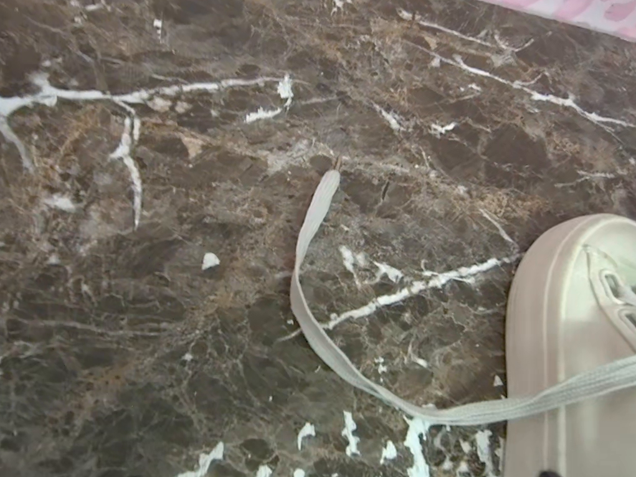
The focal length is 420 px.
Please report the distance between the lens and the spot at pixel (438, 299).

274 millimetres

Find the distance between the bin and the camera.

No bin in this image

Point to a shoe, then give the depth in millimeters.

(597, 367), 208 millimetres

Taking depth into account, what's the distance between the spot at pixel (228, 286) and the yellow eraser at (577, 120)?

Can't see any yellow eraser

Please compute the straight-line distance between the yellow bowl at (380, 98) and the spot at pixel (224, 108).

No yellow bowl in this image

How far away does the spot at pixel (465, 399) sit from the point where this was shot?

249 millimetres

